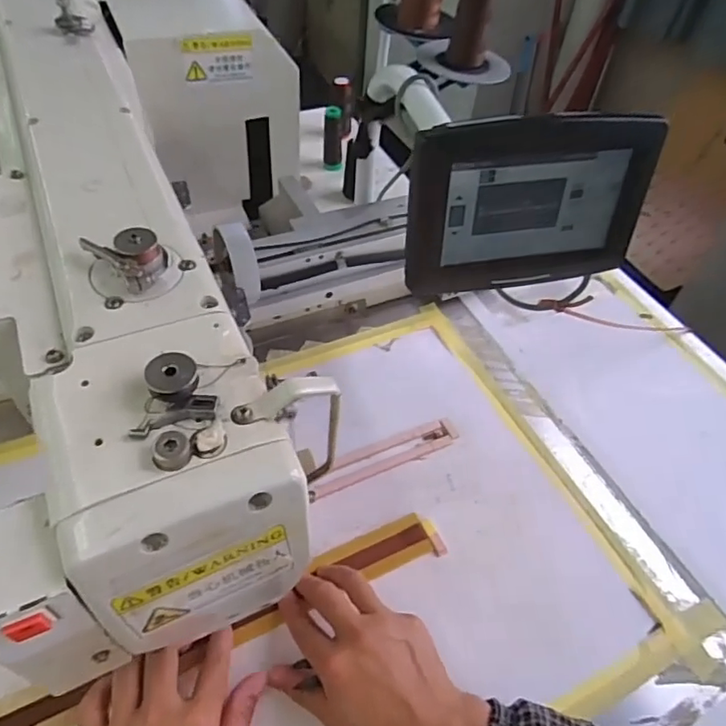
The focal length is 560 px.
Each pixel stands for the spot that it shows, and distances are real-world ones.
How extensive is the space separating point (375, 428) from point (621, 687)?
0.306 meters

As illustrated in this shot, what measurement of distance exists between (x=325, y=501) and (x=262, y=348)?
20.6 cm

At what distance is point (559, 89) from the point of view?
1.870m

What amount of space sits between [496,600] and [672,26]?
1745 millimetres

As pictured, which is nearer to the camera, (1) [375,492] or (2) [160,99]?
(1) [375,492]

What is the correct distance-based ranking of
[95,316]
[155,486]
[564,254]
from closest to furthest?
1. [155,486]
2. [95,316]
3. [564,254]

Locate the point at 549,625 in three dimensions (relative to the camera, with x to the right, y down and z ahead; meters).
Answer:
(0.157, 0.220, 0.466)

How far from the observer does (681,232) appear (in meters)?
1.590

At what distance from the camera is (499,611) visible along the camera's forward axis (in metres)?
0.465

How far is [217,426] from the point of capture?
26.9 cm

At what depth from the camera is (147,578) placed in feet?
0.838

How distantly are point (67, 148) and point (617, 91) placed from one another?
6.002 ft

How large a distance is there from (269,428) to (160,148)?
2.090 ft

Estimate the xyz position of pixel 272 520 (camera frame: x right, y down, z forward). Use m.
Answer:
(-0.044, 0.077, 0.271)

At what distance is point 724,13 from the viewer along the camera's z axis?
1.431m

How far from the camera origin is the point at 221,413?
276mm

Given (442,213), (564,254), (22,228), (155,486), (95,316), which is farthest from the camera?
(564,254)

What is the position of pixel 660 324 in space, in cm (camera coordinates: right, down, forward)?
(39.3, -5.0, 73.4)

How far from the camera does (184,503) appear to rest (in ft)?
0.821

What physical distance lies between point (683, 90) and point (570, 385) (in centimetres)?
140.6

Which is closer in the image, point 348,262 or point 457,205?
point 457,205

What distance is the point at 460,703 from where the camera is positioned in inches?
15.16

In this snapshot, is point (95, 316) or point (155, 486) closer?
point (155, 486)
